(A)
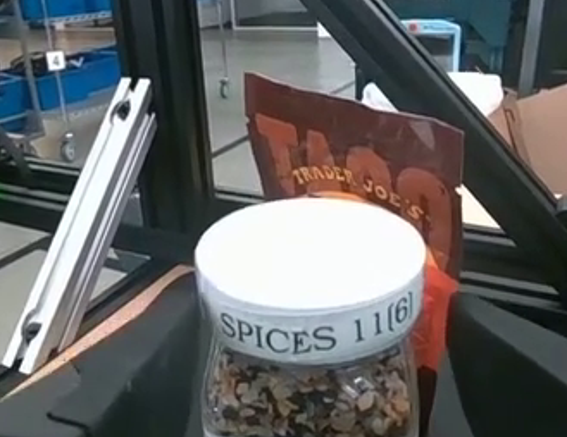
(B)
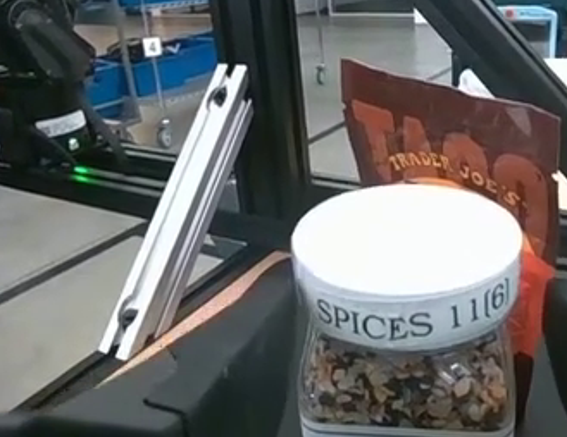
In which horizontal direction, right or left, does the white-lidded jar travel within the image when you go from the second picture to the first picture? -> left
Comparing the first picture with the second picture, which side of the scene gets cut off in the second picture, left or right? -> right
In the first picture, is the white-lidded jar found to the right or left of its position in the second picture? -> left
